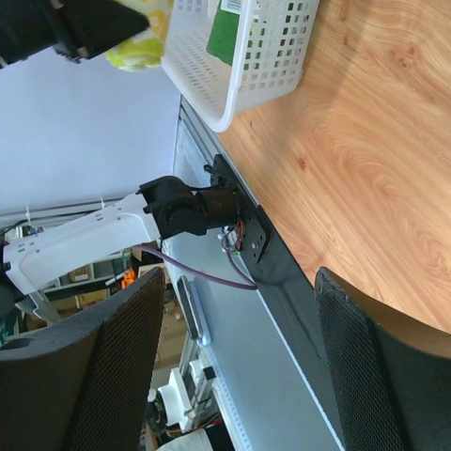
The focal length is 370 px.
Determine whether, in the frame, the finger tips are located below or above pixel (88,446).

above

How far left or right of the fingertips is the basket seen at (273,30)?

1.1 inches right

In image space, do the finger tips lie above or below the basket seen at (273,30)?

below

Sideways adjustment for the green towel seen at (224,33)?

0.8 inches left

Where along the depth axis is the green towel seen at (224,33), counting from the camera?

14.9 inches

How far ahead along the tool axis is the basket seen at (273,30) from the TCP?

10.5 inches

